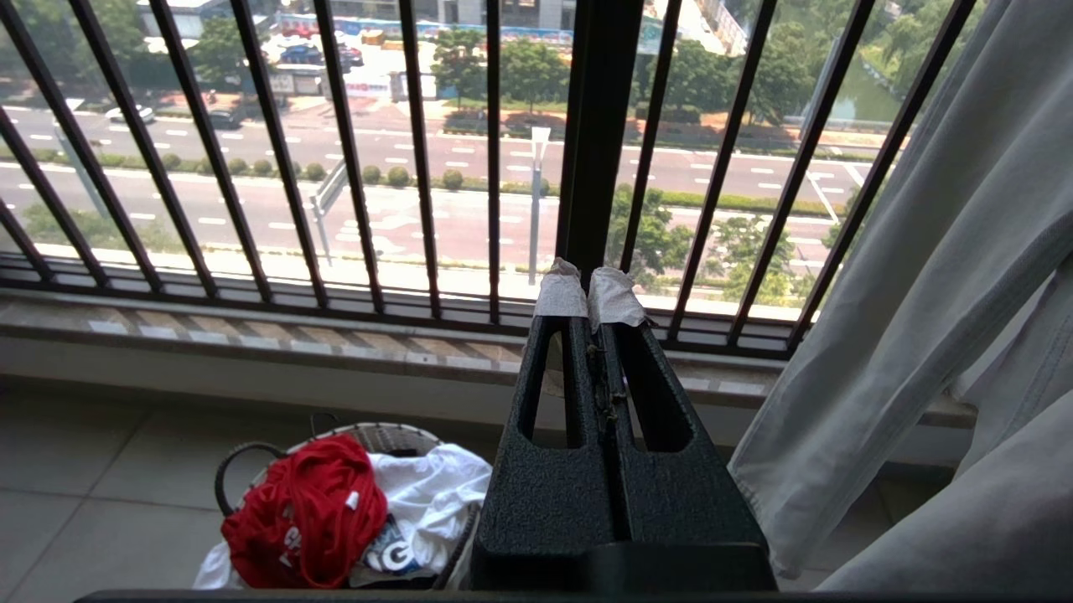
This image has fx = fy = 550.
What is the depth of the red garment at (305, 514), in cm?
83.2
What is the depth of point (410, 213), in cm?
109.9
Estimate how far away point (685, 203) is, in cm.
103.0
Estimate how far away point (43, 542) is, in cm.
119.3
